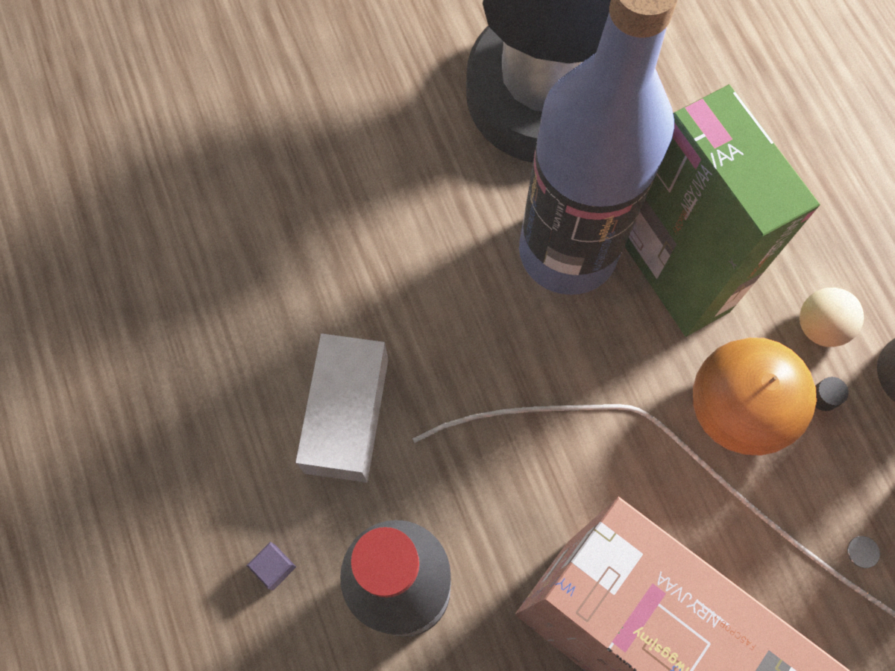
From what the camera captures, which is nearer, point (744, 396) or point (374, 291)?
point (744, 396)

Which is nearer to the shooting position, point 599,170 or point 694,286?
point 599,170

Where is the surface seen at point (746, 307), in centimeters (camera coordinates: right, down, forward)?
(22.3, -2.1, 71.0)

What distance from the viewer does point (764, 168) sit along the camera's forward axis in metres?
0.543

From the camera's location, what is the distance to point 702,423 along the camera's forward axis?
0.649 metres

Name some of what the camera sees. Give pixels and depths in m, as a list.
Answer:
- ball [831, 317]: 0.665 m

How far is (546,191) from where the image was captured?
1.933ft

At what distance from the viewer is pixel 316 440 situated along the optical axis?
2.088ft

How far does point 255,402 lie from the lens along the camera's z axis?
688mm

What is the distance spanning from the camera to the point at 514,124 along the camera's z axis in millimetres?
719

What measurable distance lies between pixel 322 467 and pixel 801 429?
0.317 metres

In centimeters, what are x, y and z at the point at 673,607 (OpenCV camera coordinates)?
(10.5, 12.7, 44.4)

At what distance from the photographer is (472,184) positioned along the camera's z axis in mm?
742

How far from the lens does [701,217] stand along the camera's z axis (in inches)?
23.07

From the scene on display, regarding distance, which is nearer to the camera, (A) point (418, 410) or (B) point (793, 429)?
(B) point (793, 429)

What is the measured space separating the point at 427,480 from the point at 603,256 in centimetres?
19.9

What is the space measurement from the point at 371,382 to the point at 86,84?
358mm

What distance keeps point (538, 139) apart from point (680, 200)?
104 millimetres
